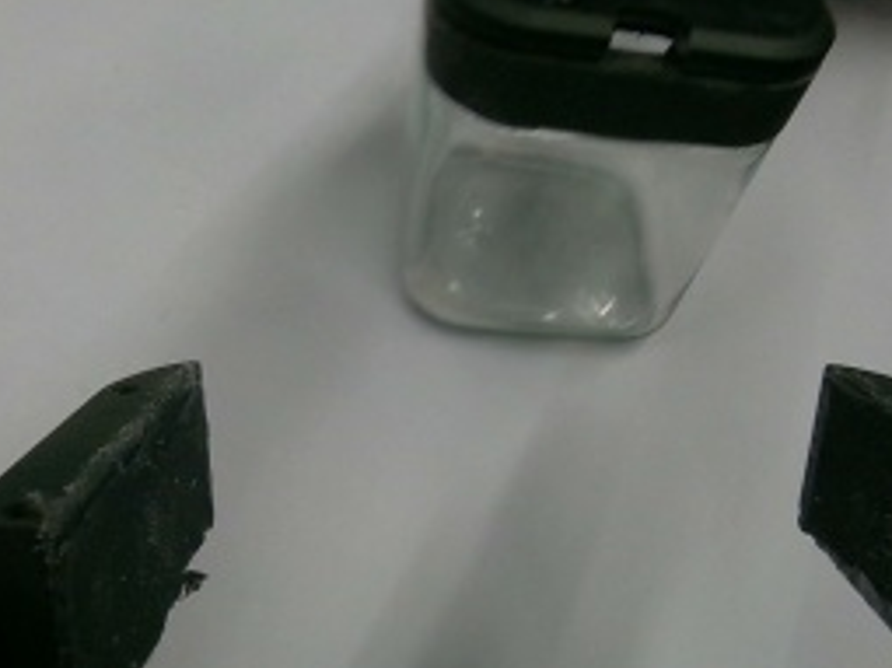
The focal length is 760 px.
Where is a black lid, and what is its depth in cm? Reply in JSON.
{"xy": [624, 36], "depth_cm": 13.0}
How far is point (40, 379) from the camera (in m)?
0.17
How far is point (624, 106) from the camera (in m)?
0.13
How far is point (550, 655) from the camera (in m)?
0.15
